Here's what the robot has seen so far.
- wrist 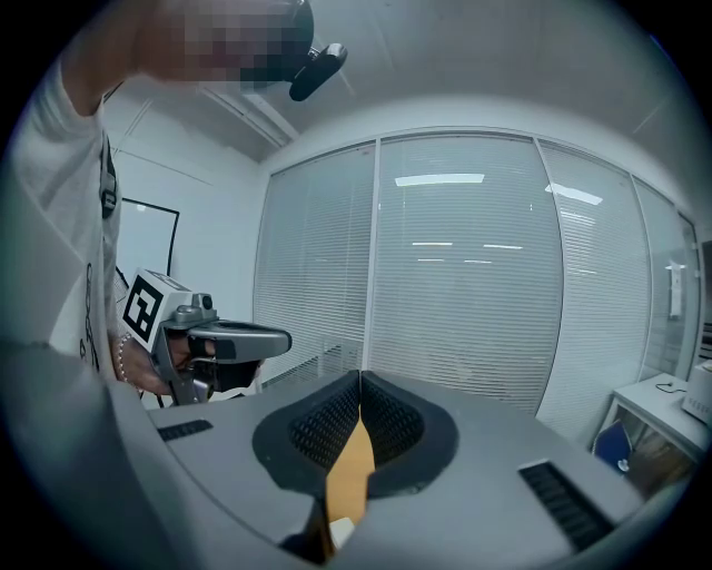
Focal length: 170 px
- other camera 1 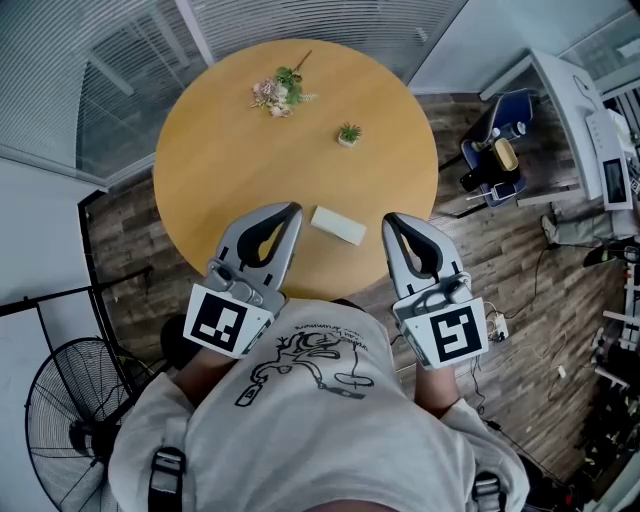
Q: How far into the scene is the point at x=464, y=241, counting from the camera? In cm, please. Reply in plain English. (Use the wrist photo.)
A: It's roughly 81.4 centimeters from the lens.
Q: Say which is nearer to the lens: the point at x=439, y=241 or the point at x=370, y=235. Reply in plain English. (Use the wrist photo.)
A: The point at x=439, y=241, by the look of it.
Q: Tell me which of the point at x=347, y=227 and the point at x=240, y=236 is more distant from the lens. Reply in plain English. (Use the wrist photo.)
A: I think the point at x=240, y=236.
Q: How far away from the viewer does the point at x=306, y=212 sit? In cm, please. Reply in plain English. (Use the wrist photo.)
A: Roughly 126.0 centimeters.
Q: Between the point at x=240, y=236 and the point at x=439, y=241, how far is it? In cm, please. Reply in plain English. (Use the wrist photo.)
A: Roughly 183.6 centimeters in a straight line.
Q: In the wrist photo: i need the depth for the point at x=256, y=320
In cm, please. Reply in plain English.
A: About 144.9 centimeters.
